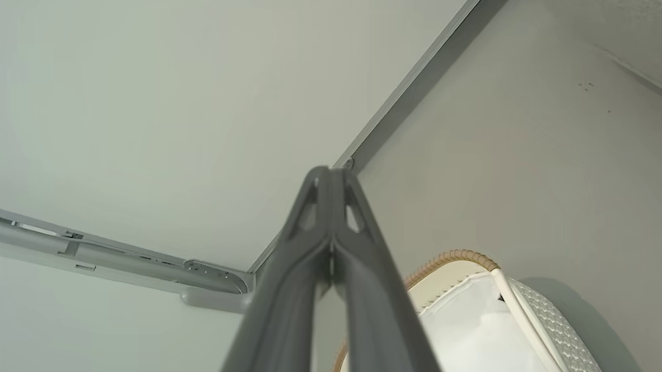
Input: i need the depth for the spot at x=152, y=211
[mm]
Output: 886 mm.
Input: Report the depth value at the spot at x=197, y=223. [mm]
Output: 935 mm.
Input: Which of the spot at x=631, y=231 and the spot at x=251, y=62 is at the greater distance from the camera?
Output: The spot at x=251, y=62.
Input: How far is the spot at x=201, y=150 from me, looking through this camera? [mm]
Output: 803 mm.
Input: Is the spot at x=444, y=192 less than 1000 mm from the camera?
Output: Yes.
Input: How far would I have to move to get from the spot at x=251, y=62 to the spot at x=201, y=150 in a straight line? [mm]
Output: 217 mm.
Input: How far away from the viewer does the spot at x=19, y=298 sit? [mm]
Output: 693 mm.
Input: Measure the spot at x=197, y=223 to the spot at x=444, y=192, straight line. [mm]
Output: 556 mm.
